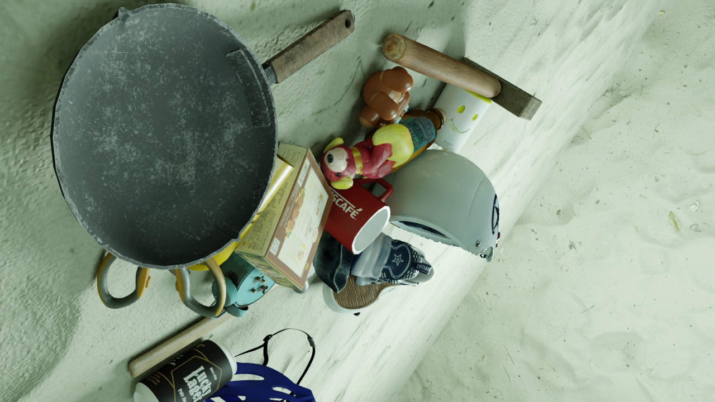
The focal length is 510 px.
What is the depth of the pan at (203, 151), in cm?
45.5
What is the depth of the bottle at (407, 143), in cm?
81.2
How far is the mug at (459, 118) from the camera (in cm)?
89.3
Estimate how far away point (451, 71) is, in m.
0.728
